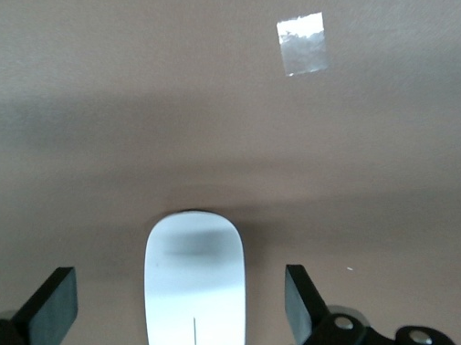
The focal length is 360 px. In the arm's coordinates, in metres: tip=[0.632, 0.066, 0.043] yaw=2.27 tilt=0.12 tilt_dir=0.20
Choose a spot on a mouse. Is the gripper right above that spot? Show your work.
Mouse: at (194, 281)
Where the gripper would land: (191, 232)
Error right in the image ≈ 0.002 m
Error up in the image ≈ -0.028 m
Image right, in the arm's axes = (cos(yaw), sin(yaw)) = (cos(2.27), sin(2.27)) = (-0.644, 0.765)
Image up, in the arm's axes = (-sin(yaw), cos(yaw)) = (-0.765, -0.644)
Move = error right × image right + error up × image up = 0.002 × (-0.644, 0.765) + (-0.028) × (-0.765, -0.644) = (0.020, 0.020) m
New position = tip + move = (0.632, 0.066) + (0.020, 0.020) = (0.652, 0.086) m
Distance to move = √(0.020² + 0.020²) = 0.028 m
Lined up (within 0.02 m)? 0.028 ≥ 0.02, so no
